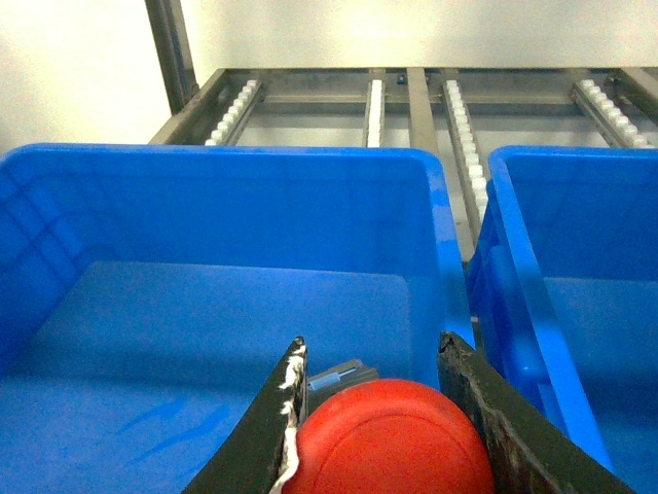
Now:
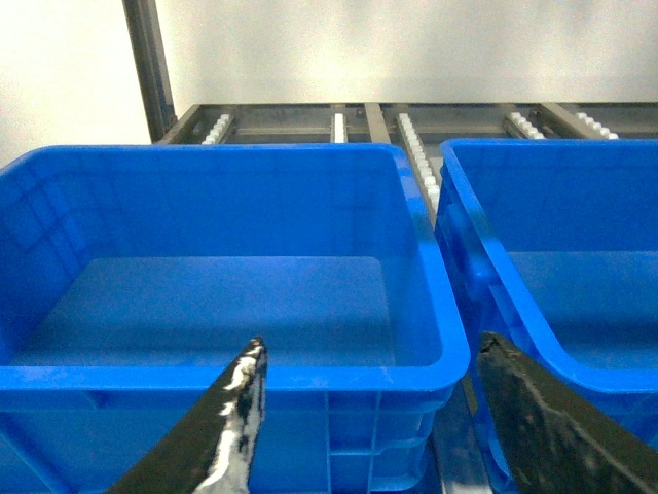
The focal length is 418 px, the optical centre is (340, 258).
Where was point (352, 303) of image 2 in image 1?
[370, 336]
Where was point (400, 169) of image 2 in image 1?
[433, 190]
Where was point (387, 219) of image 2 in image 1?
[416, 241]
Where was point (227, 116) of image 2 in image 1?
[254, 82]
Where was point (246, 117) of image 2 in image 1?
[274, 83]
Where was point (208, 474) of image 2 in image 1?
on the gripper
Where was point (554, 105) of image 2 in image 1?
[638, 71]
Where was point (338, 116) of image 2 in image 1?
[376, 84]
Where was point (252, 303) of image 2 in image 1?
[256, 328]
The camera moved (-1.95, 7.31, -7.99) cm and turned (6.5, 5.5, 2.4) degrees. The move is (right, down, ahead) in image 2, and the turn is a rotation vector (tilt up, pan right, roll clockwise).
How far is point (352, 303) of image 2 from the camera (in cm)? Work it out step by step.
In image 1: (370, 336)
Lens distortion: small
With the camera's turn undone = (370, 336) rotated by (-6.5, -5.5, -2.4) degrees = (334, 386)
Disparity in y = 386 - 303 = 83 px
Pixels from centre = 386 - 258 = 128 px
Depth = (focal length · move down - pixels from centre · move ahead) / disparity = (418 · 7.31 - 128 · (-7.99)) / 83 = (3055.58 - (-1022.72)) / 83 = 4078.3 / 83 = 49.1 cm
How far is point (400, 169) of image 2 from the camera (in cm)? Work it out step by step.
In image 1: (433, 190)
Lens distortion: small
With the camera's turn undone = (433, 190) rotated by (-6.5, -5.5, -2.4) degrees = (389, 236)
Disparity in y = 236 - 169 = 67 px
Pixels from centre = 236 - 258 = -22 px
Depth = (focal length · move down - pixels from centre · move ahead) / disparity = (418 · 7.31 - (-22) · (-7.99)) / 67 = (3055.58 - 175.78) / 67 = 2879.8 / 67 = 43.0 cm
